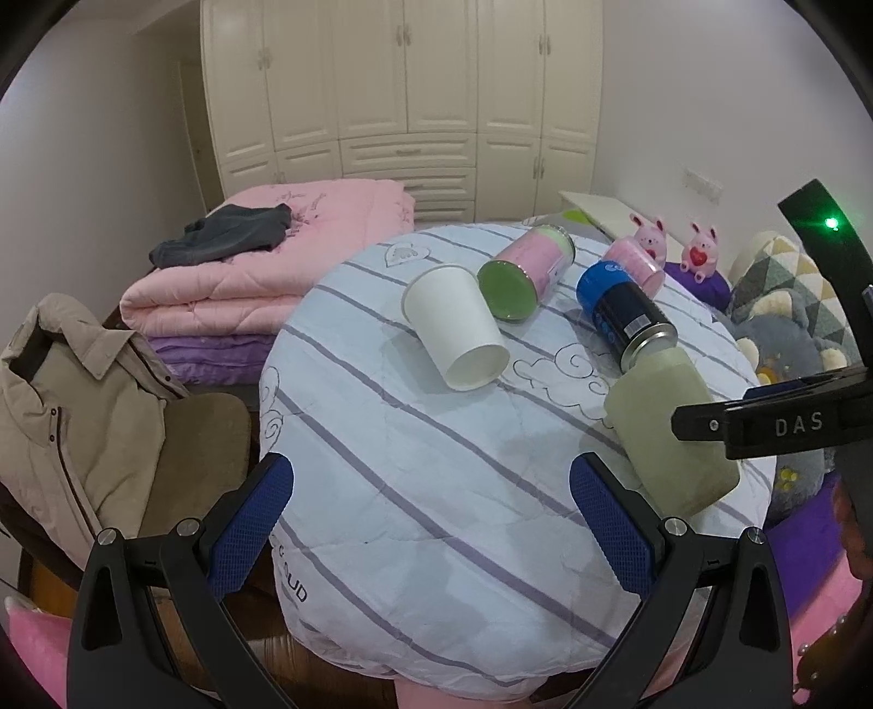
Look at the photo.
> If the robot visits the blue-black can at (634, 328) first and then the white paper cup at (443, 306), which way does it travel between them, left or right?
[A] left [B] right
[A] left
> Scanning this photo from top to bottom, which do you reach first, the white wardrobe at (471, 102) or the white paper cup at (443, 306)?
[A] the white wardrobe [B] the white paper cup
[A] the white wardrobe
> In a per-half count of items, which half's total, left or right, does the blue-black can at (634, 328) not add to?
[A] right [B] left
[B] left
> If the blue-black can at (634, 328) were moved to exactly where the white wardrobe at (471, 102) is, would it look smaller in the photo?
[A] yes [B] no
[A] yes
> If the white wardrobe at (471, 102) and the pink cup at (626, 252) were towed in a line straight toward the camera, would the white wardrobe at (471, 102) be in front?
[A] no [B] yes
[A] no
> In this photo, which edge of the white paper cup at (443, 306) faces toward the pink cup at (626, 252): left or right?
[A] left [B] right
[B] right
